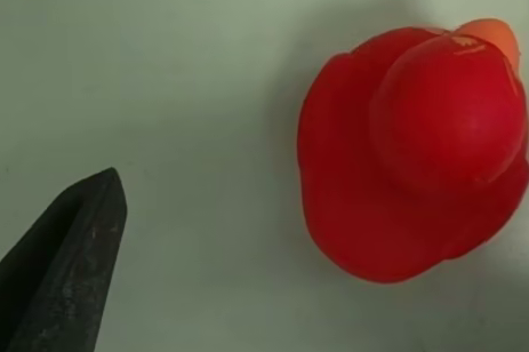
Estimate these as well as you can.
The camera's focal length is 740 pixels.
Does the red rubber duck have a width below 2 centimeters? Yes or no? no
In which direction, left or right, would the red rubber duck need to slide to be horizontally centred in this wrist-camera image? left
